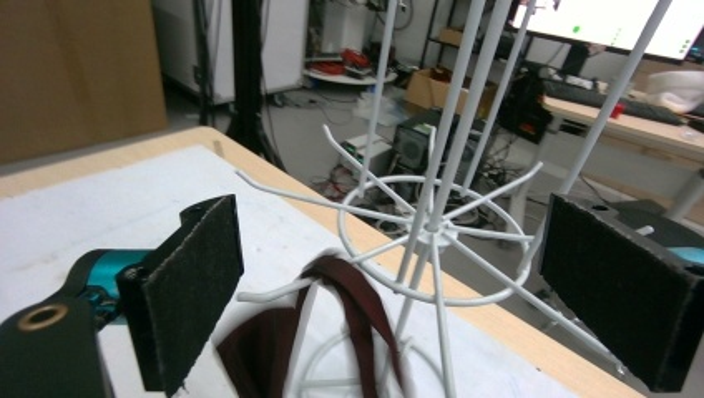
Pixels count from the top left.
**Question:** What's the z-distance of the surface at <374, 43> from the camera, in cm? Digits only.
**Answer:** 340.5

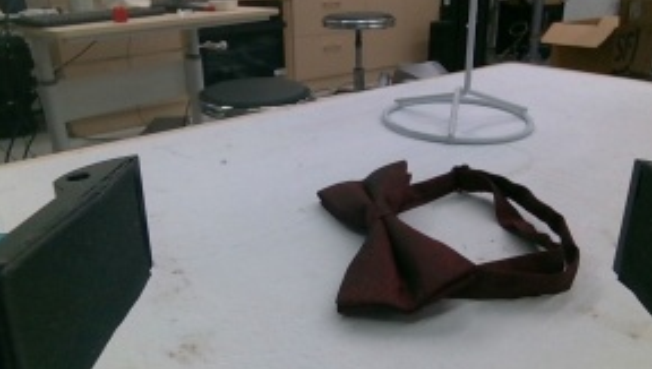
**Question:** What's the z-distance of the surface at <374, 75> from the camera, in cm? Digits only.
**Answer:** 321.6

